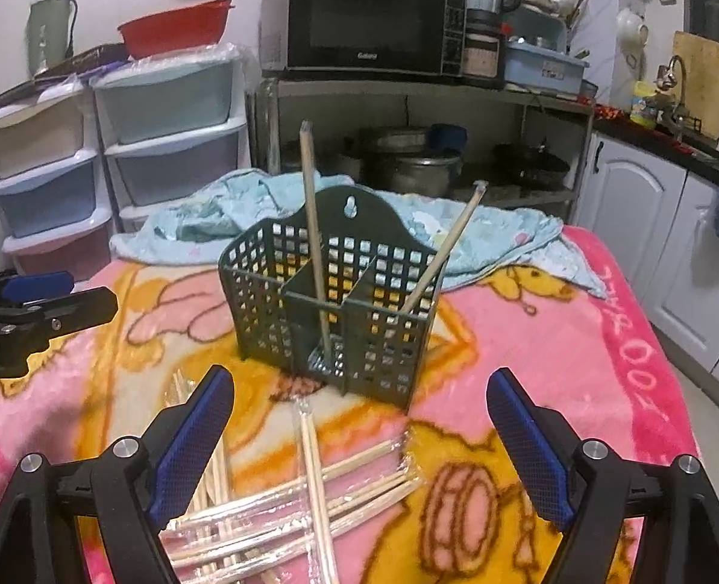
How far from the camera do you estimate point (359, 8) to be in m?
0.646

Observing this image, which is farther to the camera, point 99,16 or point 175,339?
point 99,16

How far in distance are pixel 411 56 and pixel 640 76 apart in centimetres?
142.2

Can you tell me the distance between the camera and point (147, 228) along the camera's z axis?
1.769ft

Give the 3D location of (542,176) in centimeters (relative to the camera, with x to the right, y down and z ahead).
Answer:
(67.3, -41.6, 119.3)

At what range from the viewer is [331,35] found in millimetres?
668

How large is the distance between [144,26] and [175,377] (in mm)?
733

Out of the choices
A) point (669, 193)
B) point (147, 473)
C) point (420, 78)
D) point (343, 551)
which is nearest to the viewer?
point (147, 473)

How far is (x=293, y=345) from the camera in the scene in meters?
0.316

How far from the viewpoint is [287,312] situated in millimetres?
293

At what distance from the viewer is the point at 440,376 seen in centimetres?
34.4

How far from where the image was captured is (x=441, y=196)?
1042 millimetres

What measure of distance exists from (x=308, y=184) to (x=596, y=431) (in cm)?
34.3

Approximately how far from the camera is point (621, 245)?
3.795 ft

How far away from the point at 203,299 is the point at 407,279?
25.8 centimetres

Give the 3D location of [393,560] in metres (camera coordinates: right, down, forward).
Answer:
(0.023, 0.183, 0.202)

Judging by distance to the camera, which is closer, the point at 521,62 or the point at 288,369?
the point at 288,369

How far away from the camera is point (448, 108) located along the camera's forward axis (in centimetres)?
126.9

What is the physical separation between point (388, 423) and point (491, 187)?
110.8 centimetres

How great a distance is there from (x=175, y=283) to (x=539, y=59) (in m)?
1.228

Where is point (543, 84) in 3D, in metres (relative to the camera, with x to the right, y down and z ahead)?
(0.631, -0.700, 1.006)

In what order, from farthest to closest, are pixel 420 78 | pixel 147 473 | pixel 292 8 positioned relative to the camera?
pixel 420 78 > pixel 292 8 > pixel 147 473

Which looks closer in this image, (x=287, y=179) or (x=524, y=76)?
(x=287, y=179)
